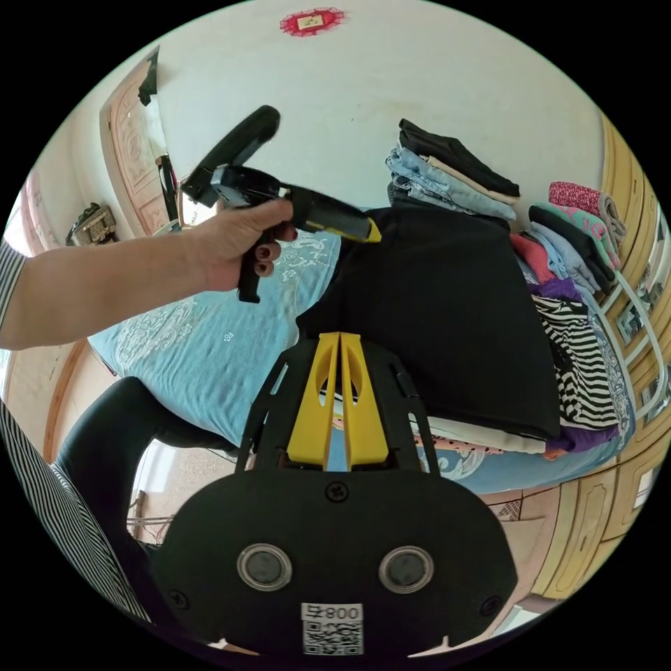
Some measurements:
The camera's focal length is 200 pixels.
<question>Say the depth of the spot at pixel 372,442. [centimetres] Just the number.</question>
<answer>6</answer>
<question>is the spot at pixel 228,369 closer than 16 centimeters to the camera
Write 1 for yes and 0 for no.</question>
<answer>0</answer>
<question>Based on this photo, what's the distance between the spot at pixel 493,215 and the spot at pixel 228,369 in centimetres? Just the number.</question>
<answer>84</answer>
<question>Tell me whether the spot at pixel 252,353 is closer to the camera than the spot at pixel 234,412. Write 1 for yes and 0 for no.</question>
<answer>0</answer>
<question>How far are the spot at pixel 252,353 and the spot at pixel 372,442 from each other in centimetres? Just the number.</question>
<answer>36</answer>
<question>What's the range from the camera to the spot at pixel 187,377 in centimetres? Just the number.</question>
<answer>34</answer>
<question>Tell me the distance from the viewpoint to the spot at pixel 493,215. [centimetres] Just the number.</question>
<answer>42</answer>
